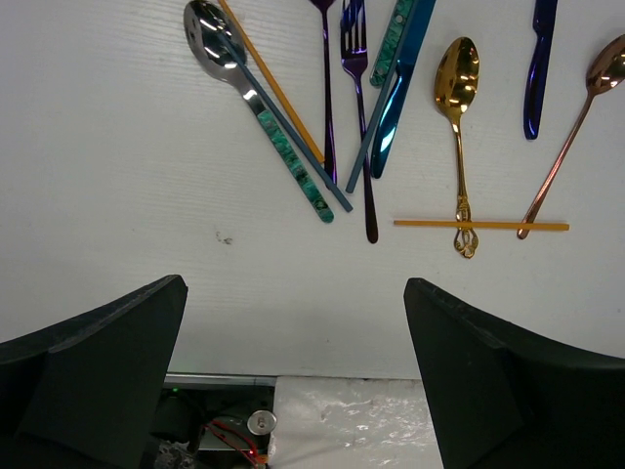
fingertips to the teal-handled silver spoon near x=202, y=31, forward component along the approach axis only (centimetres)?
about 22.9 cm

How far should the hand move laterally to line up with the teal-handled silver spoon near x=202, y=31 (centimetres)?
left by 7.8 cm

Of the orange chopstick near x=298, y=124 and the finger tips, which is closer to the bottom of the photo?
the finger tips

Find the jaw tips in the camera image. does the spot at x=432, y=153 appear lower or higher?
higher

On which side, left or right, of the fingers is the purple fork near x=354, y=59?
right

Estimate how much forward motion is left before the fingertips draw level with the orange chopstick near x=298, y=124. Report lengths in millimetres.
about 211 mm

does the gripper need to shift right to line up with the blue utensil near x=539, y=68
yes

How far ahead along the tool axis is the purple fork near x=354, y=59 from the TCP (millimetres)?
about 252 mm

